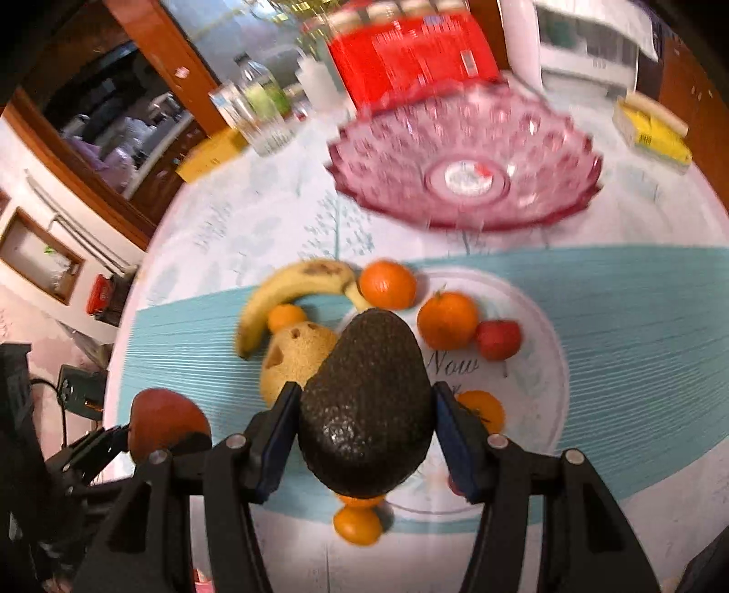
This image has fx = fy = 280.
Is the spot at x=172, y=213 nearer the camera than the spot at x=256, y=129, or is it the reverse? -> The spot at x=256, y=129
What's the as-the-crow-flies distance from the spot at x=306, y=179 to the spot at x=208, y=270 in m? Round it. -> 0.19m
The spot at x=306, y=179 — depth in m? Round it. -> 0.35m
Give me the depth of the spot at x=208, y=270. Measure in m. Round it. -> 0.34m
If I drew a straight line from the spot at x=172, y=213 to the spot at x=315, y=172, how long would it be in m? Round it. -> 0.39m
From where the camera stands, is the spot at x=457, y=415 or the spot at x=315, y=172 closer? -> The spot at x=457, y=415
Could you estimate how far the spot at x=237, y=365 is from the camera in m? Round it. -> 0.26m
